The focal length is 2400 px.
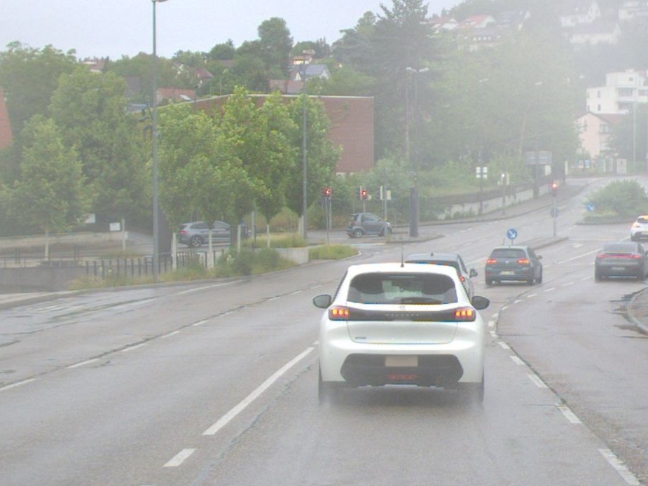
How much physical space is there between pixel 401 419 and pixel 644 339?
38.2 meters

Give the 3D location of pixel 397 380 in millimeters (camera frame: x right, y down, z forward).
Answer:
(741, 1375, 24085)

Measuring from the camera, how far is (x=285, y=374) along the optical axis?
2859 cm

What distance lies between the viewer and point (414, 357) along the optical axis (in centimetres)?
2334

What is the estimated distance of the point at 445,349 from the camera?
2334 centimetres

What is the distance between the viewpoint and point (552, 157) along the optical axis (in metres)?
59.2

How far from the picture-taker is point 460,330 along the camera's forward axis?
23449 mm

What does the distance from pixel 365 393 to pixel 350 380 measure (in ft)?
0.86

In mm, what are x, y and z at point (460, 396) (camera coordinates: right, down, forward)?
(1325, 1483, 23245)

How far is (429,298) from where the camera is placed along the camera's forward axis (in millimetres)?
23455

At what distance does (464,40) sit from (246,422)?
38706 millimetres

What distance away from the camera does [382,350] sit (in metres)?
23.4

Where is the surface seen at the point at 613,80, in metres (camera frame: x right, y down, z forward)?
(7.11, -3.98, 58.90)

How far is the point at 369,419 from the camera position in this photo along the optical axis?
69.5 feet

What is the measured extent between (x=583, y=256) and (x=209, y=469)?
4295 cm

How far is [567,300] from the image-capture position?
5903 cm
